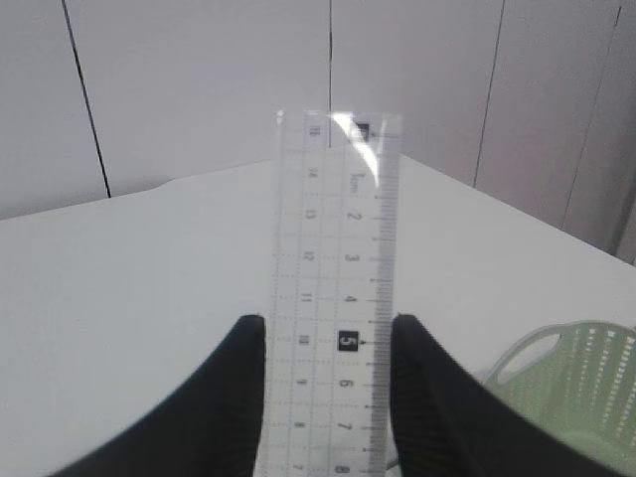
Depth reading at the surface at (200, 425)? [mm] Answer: Roughly 73 millimeters from the viewpoint.
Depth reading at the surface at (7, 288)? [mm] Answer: Roughly 543 millimeters from the viewpoint.
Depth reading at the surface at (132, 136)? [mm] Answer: Roughly 751 millimeters from the viewpoint.
